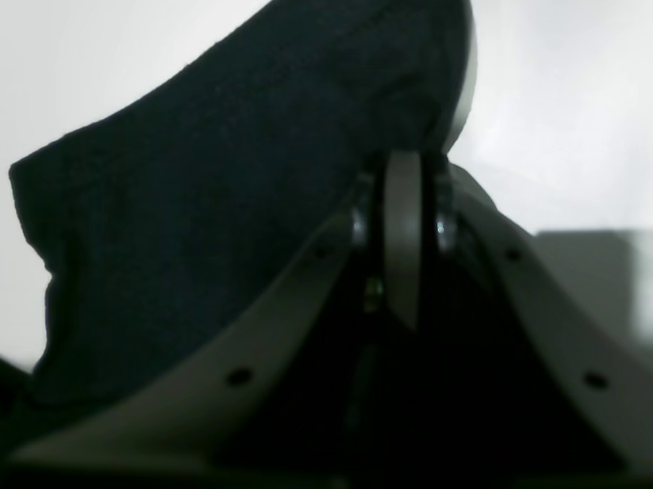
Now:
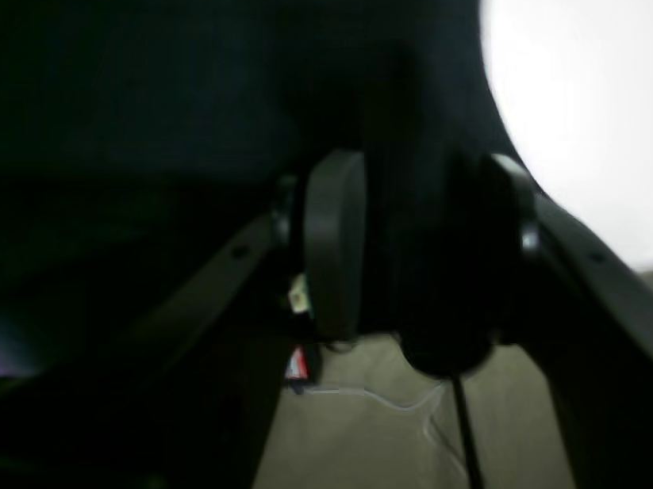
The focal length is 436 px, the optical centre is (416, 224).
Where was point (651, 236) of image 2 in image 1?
out of view
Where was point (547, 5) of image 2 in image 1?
out of view
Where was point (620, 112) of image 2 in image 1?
out of view
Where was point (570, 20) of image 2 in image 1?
out of view
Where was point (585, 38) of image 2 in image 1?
out of view
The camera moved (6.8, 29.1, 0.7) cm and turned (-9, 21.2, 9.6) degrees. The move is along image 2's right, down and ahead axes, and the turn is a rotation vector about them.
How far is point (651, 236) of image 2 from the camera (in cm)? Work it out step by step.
In image 1: out of view, so can't triangulate
Estimated depth ≈ 16.3 cm
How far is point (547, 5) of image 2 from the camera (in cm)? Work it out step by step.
In image 1: out of view, so can't triangulate
Estimated depth ≈ 14.4 cm
